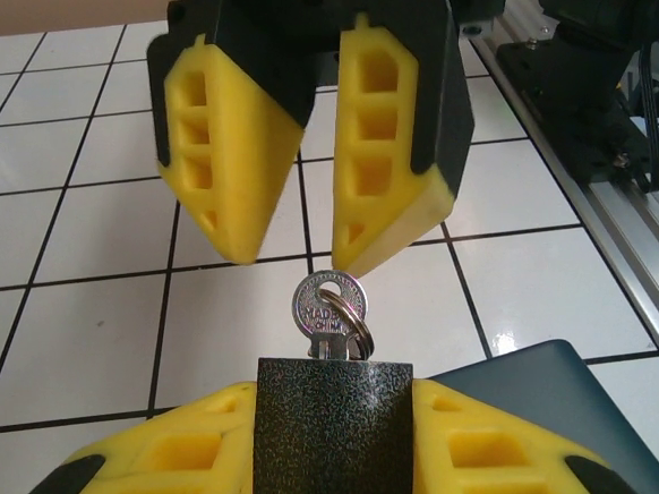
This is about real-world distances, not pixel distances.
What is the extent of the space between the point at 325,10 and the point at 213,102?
4.4 centimetres

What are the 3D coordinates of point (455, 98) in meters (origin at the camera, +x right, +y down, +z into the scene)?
(0.032, -0.037, 0.112)

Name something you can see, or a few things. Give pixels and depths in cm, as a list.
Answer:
- key (330, 306): 10.0 cm
- padlock (333, 429): 8.3 cm

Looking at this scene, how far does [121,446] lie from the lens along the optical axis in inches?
2.59

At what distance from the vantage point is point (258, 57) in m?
0.140

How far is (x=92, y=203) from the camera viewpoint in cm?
35.9

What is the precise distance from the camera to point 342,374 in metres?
0.087

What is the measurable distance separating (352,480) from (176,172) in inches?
3.86

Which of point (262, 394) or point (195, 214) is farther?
point (195, 214)

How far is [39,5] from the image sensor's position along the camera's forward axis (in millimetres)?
568

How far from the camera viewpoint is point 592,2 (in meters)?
0.312

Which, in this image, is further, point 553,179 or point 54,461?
point 553,179

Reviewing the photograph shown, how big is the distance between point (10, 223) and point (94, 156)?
8.9 centimetres

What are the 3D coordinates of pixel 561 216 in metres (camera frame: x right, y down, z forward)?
(0.171, -0.022, 0.333)

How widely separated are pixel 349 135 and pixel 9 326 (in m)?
0.295

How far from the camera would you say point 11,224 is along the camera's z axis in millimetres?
348

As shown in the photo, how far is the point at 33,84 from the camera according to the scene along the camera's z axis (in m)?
0.476

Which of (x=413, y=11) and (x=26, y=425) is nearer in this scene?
(x=413, y=11)
